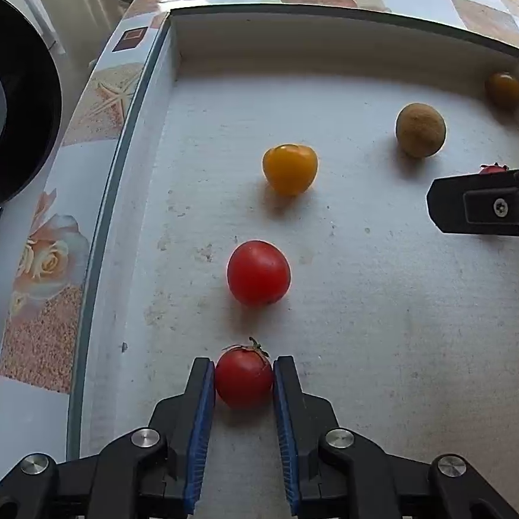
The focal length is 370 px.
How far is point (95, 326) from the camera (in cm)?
11.5
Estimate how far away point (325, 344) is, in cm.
13.1
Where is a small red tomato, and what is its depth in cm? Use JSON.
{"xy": [243, 377], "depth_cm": 11.4}
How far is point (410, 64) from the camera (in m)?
0.17
